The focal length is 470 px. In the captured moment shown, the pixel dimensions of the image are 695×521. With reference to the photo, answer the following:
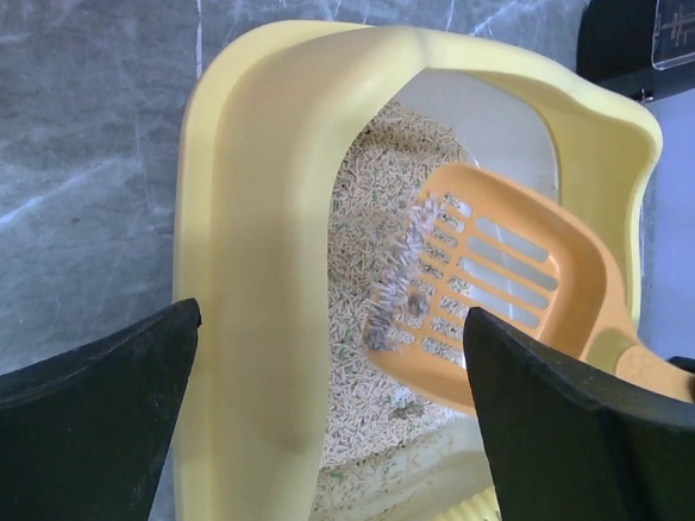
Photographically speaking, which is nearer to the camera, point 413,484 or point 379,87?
point 379,87

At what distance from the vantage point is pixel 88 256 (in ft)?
0.80

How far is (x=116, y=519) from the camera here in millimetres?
99

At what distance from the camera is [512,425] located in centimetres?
10.4

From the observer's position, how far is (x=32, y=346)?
23.3 cm

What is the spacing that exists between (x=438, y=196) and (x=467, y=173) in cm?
1.6

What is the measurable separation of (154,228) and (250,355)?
121 mm

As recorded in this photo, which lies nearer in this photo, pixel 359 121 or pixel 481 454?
pixel 359 121

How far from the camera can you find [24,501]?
72 mm

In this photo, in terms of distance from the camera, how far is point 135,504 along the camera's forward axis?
4.22 inches

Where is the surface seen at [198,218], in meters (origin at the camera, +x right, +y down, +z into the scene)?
(-0.062, -0.018, 0.194)

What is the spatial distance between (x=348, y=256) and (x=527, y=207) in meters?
0.13

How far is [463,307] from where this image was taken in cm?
22.4

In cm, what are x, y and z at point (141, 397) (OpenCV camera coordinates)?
(-4.9, 3.2, 10.9)

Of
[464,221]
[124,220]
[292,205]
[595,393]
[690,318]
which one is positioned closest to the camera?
[595,393]

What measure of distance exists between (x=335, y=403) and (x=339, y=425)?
20 millimetres

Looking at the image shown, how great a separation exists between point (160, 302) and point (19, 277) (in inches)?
2.71

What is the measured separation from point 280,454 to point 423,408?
22.7cm

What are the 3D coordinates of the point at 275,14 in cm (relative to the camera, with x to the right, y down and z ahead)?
(-4.6, -15.7, 29.6)

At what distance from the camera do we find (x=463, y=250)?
0.728 feet

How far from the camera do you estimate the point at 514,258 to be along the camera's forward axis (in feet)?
0.75

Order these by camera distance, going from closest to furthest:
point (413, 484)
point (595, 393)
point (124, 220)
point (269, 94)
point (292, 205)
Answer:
point (595, 393) < point (292, 205) < point (269, 94) < point (124, 220) < point (413, 484)

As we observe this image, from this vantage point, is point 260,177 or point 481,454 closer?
point 260,177
